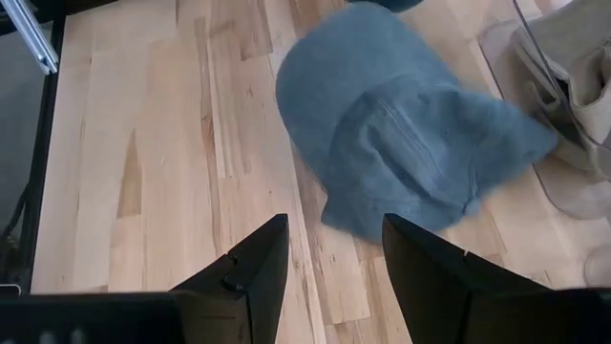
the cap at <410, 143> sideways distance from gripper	7.7 centimeters to the right
